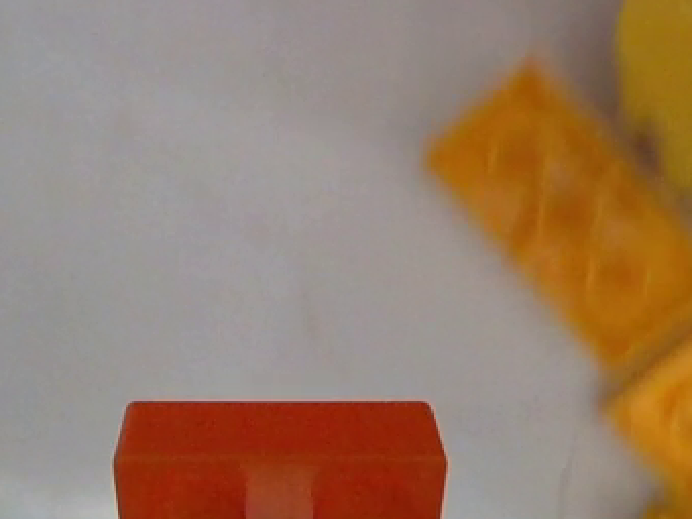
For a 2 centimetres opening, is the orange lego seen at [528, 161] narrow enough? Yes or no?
no
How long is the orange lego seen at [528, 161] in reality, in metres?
Estimated 0.063 metres.
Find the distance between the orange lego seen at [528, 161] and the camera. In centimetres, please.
Its depth is about 17.0 centimetres.
